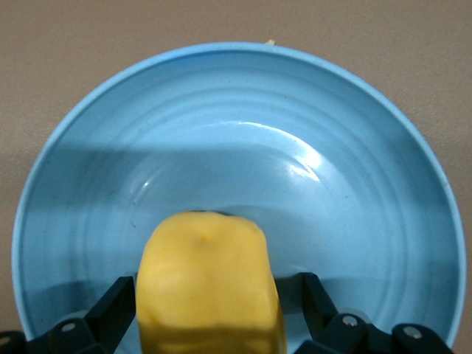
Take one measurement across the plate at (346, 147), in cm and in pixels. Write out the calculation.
Physical size ≈ 18.0 cm
Opposite edges: (24, 189), (454, 196)
Size in the image = √((454 − 24)² + (196 − 189)²) = 430 px
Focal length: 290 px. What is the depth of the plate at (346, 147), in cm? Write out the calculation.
Distance = focal length × physical size / size in the image = 290 × 18.0 / 430 = 12.1 cm
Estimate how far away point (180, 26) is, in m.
0.141
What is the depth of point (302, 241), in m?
0.141
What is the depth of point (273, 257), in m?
0.143
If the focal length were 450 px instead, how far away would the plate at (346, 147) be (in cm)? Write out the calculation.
Distance = focal length × physical size / size in the image = 450 × 18.0 / 430 = 18.8 cm
